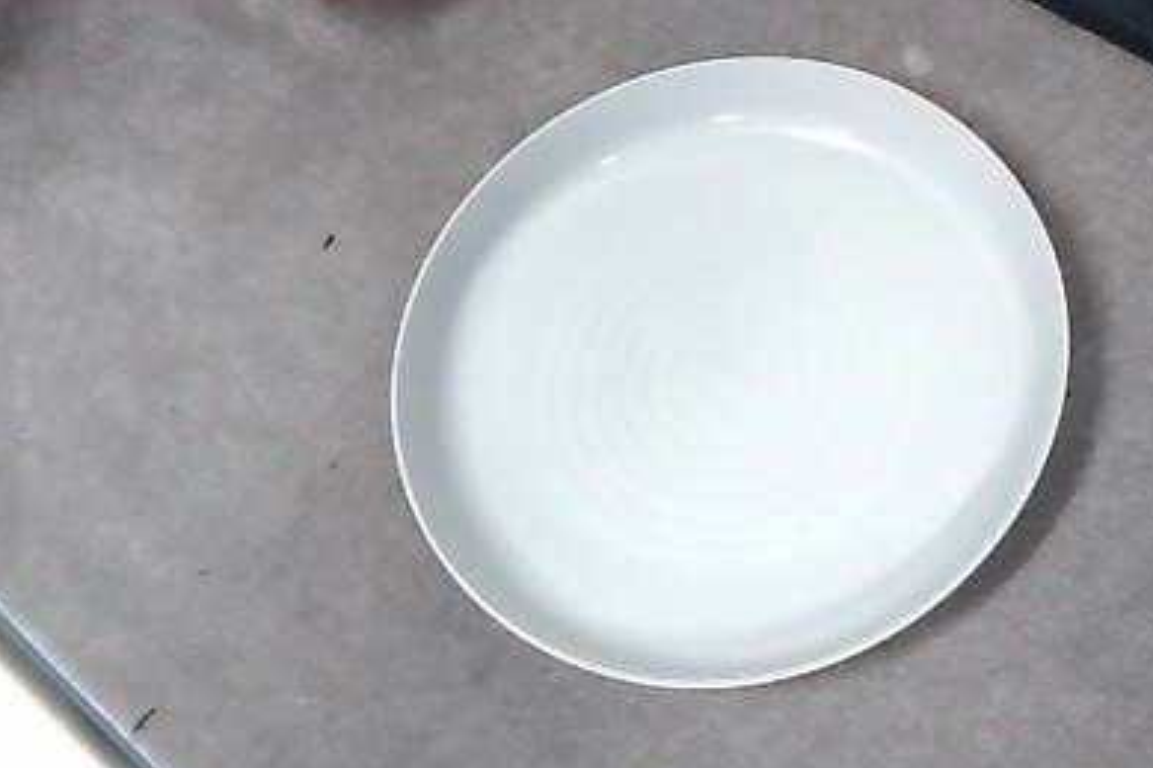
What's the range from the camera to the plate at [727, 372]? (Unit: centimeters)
37.6 centimeters
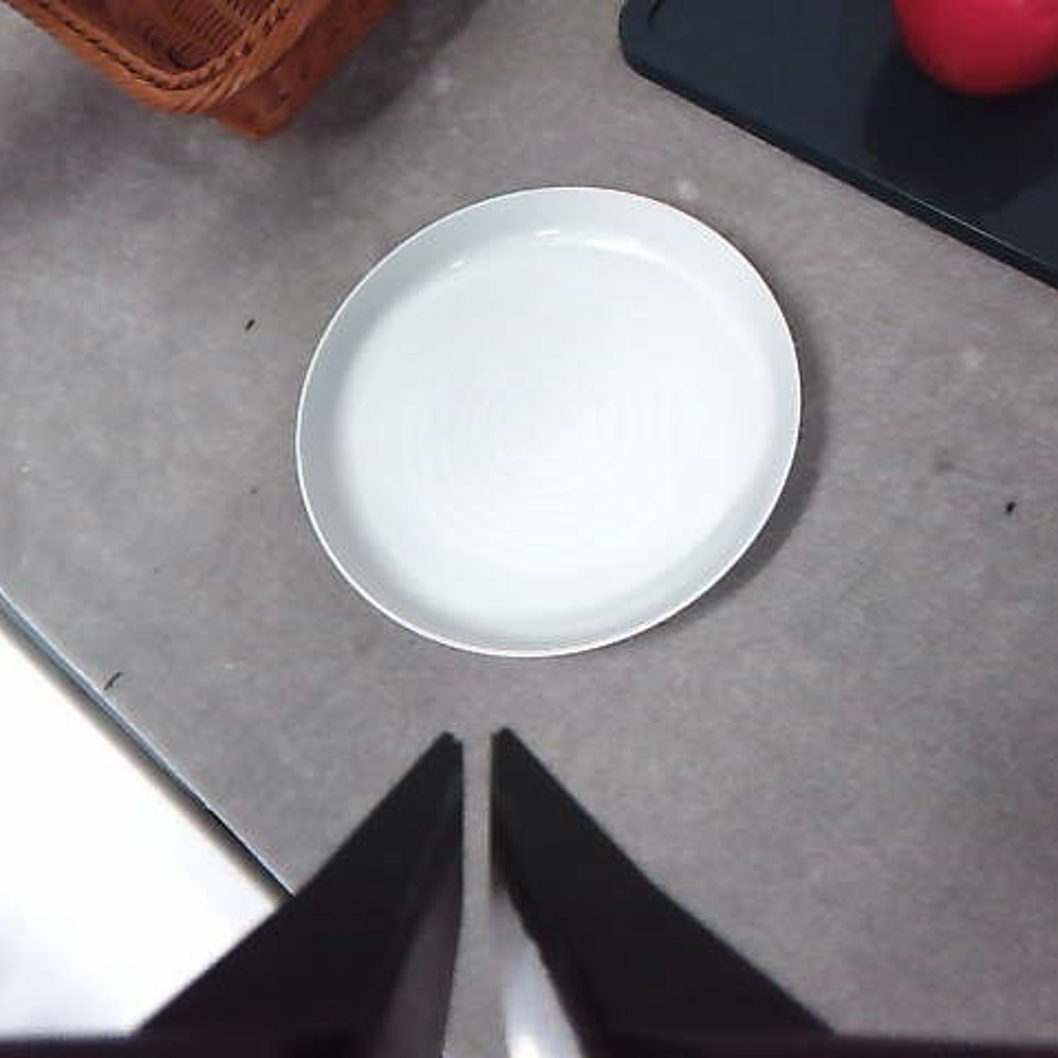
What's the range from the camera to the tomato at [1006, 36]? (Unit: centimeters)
32.9 centimeters
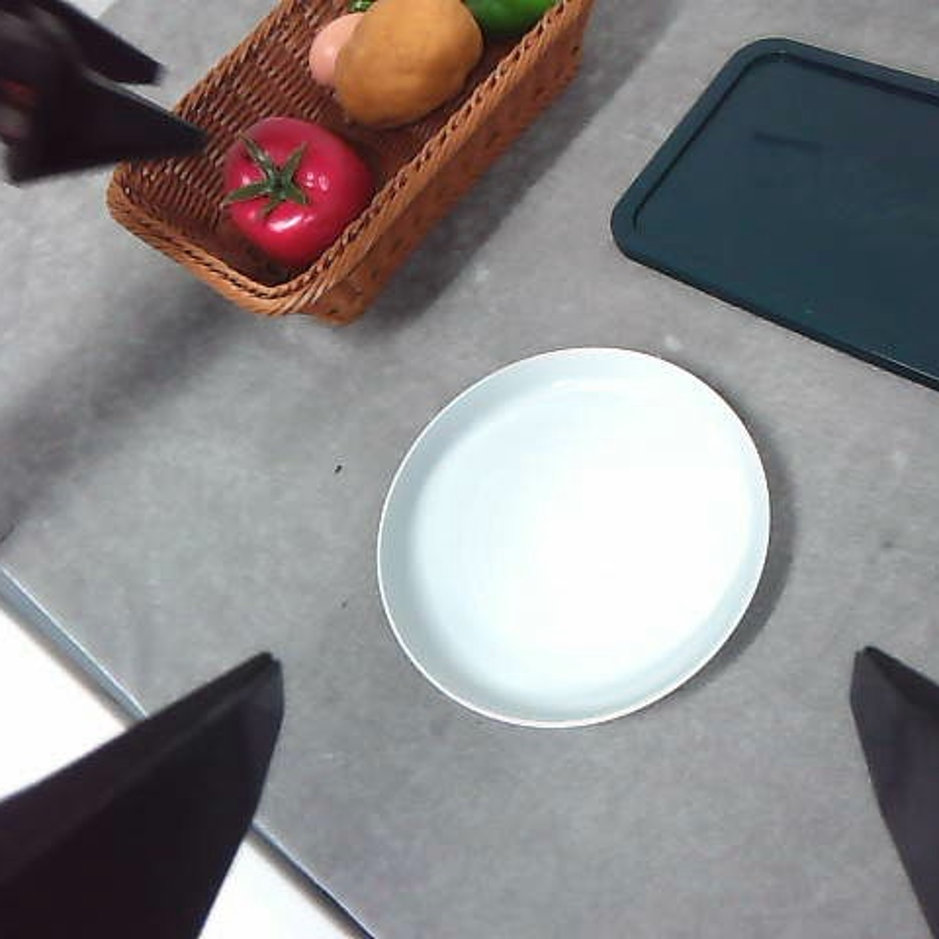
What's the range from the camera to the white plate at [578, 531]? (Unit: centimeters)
41.6 centimeters
